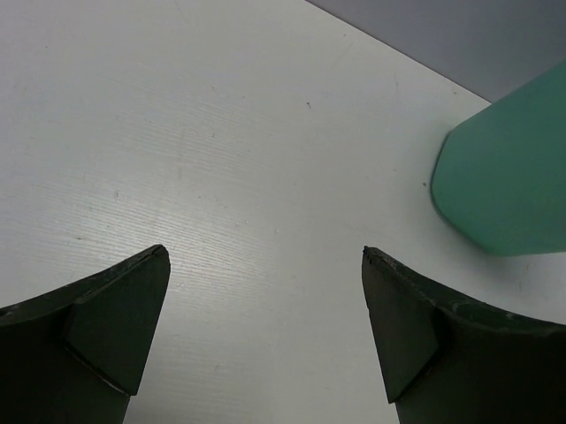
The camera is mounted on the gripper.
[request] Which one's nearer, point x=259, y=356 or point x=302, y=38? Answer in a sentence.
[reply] Between point x=302, y=38 and point x=259, y=356, the nearer to the camera turns out to be point x=259, y=356.
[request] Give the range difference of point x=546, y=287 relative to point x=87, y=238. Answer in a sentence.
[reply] The offset in depth of point x=546, y=287 relative to point x=87, y=238 is 25.0 centimetres.
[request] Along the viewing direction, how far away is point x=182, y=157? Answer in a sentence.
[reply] In this image, the depth of point x=182, y=157 is roughly 36.2 centimetres.
